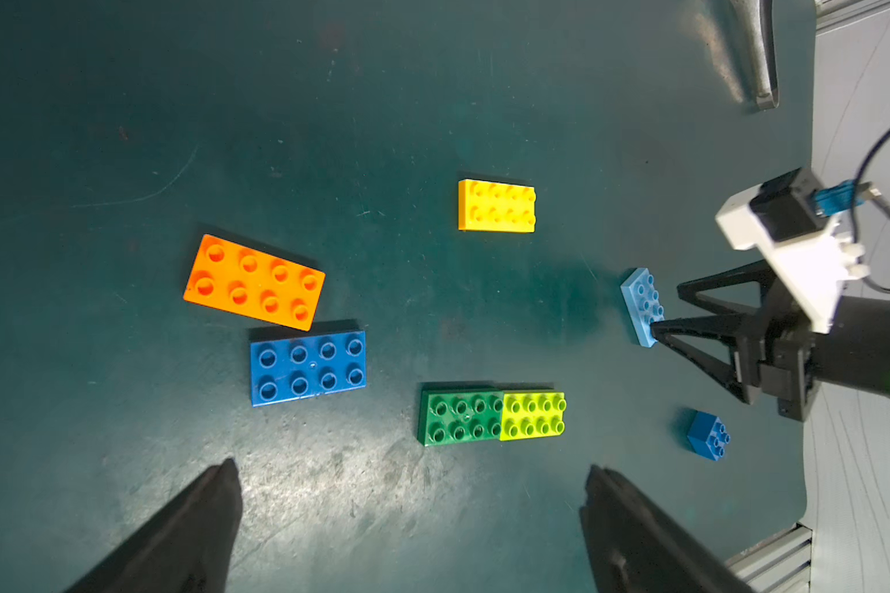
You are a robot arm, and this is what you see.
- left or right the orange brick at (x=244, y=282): left
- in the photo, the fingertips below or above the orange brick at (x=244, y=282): below
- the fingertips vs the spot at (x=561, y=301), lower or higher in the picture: lower
